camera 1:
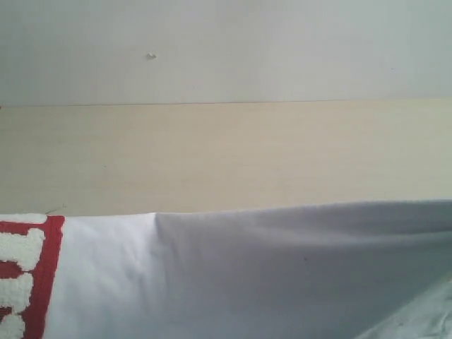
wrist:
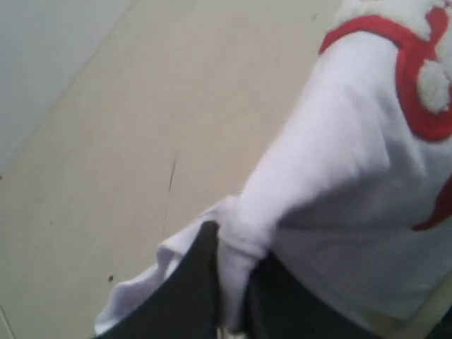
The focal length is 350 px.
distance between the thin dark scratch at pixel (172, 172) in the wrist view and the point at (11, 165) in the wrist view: 0.398m
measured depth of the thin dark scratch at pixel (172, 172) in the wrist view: 0.515m
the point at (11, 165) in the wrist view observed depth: 0.705m
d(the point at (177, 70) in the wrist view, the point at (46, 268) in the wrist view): 0.385m
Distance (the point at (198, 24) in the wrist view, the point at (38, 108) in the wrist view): 0.358m
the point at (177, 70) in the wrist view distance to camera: 0.586m
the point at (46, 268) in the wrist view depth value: 0.565m
